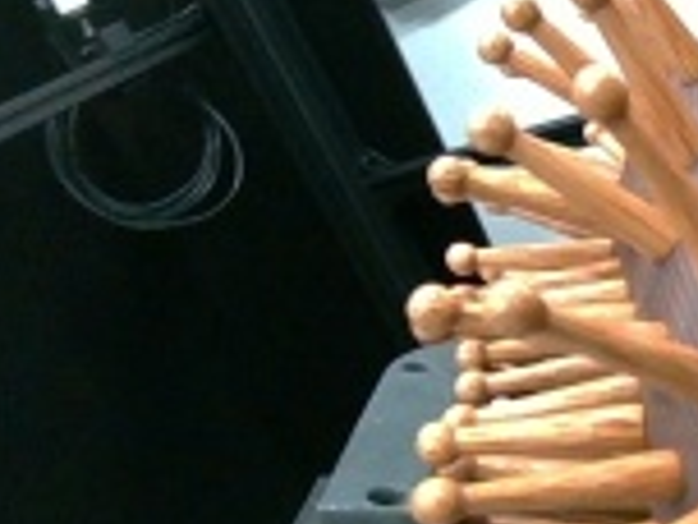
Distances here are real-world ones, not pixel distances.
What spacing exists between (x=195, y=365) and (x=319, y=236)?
0.283 meters

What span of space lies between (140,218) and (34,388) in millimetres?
279

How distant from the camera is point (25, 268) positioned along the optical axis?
4.764 ft

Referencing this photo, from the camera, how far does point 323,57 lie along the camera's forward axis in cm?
157.4

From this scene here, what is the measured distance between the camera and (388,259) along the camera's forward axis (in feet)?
5.260

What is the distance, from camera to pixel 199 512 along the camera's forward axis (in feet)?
5.089

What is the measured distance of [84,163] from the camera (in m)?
1.520

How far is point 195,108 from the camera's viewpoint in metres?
1.604

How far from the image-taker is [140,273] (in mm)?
1545

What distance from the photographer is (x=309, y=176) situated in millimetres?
1608

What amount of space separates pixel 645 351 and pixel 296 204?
1.595 meters

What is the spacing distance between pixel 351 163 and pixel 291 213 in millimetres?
136

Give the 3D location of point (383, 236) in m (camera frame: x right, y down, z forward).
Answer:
(0.060, -0.038, 1.605)

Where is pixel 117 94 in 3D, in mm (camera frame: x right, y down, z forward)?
(-307, -228, 1523)

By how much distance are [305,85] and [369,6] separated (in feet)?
0.491

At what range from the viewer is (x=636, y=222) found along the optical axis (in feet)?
0.253

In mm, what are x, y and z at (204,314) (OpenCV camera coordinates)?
(-206, 83, 1587)

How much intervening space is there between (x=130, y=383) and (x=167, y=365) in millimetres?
61
